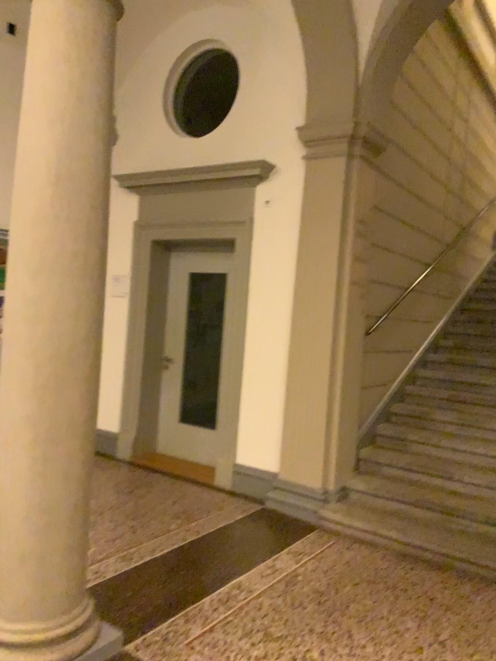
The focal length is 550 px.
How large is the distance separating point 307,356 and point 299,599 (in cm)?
186

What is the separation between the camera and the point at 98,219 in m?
2.21

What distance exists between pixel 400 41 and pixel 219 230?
2035 millimetres

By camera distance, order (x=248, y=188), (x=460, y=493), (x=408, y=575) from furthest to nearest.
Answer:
(x=248, y=188)
(x=460, y=493)
(x=408, y=575)

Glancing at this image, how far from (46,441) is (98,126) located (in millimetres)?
1268

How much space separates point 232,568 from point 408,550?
1.18 meters

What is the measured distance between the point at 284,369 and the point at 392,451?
1105mm

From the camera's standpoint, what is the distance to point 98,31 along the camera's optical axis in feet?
7.19

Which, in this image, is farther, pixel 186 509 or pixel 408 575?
pixel 186 509

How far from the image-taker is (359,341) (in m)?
4.36

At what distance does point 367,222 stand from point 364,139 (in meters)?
0.61

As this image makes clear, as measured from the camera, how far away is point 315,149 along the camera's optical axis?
4.21 m

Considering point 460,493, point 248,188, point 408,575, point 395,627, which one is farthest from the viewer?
point 248,188

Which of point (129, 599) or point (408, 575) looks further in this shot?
point (408, 575)

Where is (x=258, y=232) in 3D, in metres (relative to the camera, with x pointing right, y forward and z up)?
(0.10, 4.62, 0.76)

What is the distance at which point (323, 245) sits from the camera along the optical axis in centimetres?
421

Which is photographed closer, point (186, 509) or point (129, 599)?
point (129, 599)

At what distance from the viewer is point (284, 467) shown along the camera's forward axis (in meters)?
4.46

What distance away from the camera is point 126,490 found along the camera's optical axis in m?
4.44

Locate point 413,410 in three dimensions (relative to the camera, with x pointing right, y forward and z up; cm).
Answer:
(150, 497, -79)

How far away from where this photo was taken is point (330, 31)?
13.2 feet

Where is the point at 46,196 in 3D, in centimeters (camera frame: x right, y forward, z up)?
(-78, 215, 50)

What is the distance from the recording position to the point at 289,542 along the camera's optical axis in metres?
3.59
